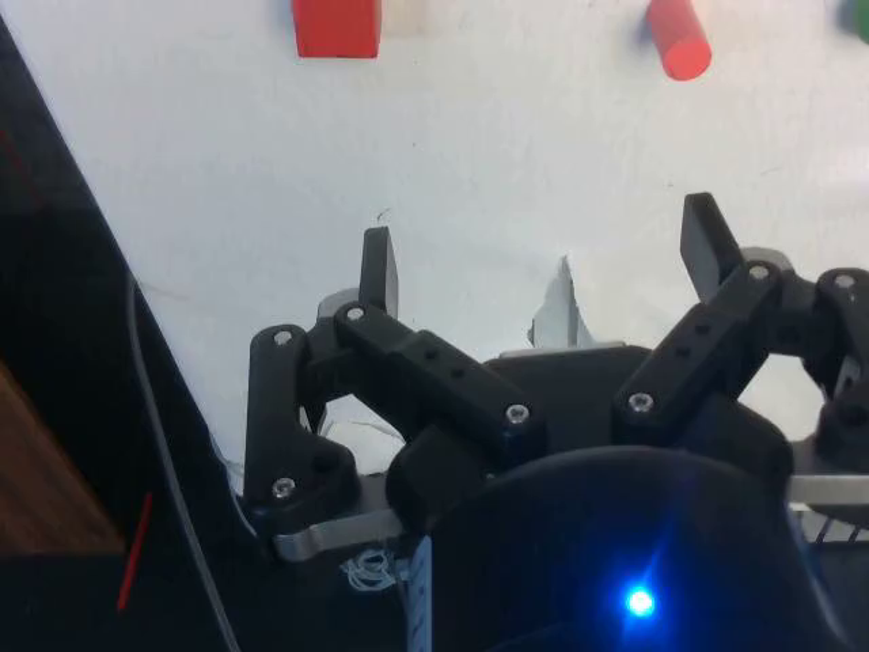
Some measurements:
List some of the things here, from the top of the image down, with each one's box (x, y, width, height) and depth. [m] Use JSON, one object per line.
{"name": "red block", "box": [292, 0, 90, 58], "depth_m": 0.497}
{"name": "red cylinder", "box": [646, 0, 65, 80], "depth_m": 0.492}

